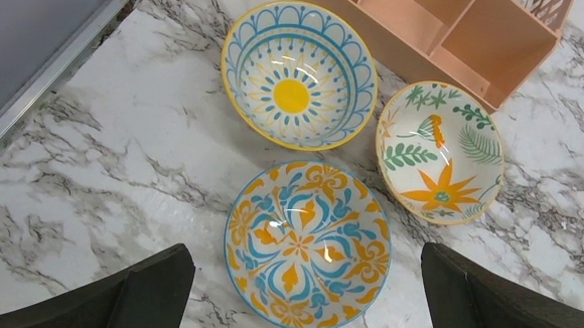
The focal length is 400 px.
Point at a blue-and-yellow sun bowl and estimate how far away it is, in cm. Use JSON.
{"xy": [298, 70], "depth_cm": 34.3}
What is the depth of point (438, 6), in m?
0.369
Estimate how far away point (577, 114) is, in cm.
45.5
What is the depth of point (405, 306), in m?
0.349
